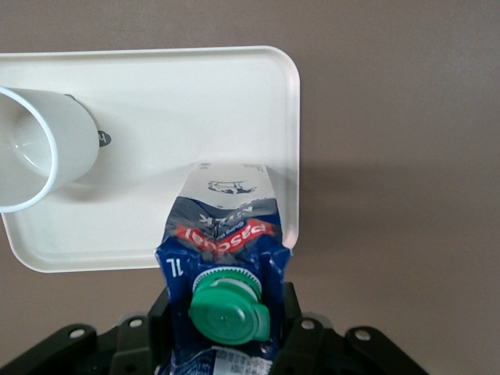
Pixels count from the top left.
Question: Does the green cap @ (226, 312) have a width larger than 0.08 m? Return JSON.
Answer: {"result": false}

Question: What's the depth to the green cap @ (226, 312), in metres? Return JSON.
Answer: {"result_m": 0.126}

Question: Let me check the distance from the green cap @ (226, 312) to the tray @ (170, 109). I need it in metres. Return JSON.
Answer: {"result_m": 0.226}

